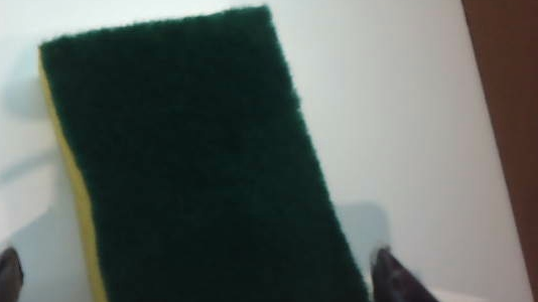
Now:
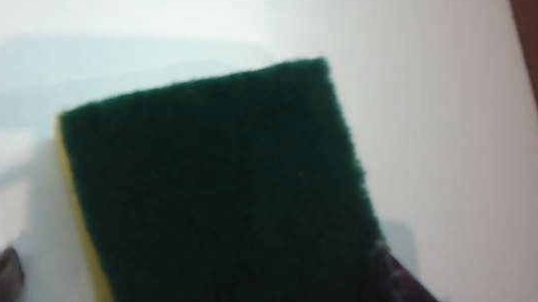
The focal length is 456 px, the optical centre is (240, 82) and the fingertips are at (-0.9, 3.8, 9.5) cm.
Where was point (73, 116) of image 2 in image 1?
[50, 46]
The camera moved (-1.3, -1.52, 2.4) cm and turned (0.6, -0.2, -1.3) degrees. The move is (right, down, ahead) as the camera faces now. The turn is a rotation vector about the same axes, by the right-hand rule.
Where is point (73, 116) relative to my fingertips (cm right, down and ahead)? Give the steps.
Same point in image 1: (50, 46)
Lens distortion: small
Without the rotation = (50, 46) rotated by (-0.6, 0.2, 1.3) degrees = (53, 47)
Shift in y = 47 - 116 = -69 px
Pixels from centre = 47 - 82 = -35 px
Depth = (focal length · move down - pixels from centre · move ahead) / shift = (456 · (-1.52) - (-35) · 2.4) / (-69) = (-693.12 - (-84)) / (-69) = -609.12 / (-69) = 8.8 cm
Right of the camera = (x - centre x) · depth / focal length = (73 - 240) · 8.8 / 456 = -3.2 cm
Down from the camera = (y - centre y) · depth / focal length = (116 - 82) · 8.8 / 456 = 0.7 cm
From the fingertips = (right, down, depth) - fingertips = (-3.2, 0.7, 8.8) - (-0.9, 3.8, 9.5) = (-2.3, -3.1, -0.7) cm
Between the fingers? no
